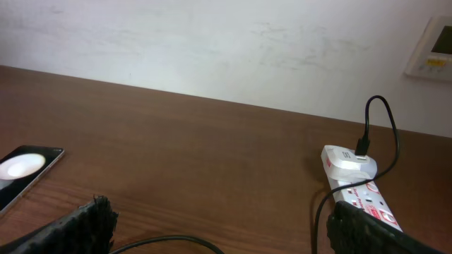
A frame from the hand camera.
Determine if the end effector, advanced 0.4 m along its pointing direction, would still be short of the phone.
(a) Yes
(b) No

b

Estimate the left/right move needed to align the gripper with the phone.
(a) right: 0.293 m
(b) left: 0.293 m

b

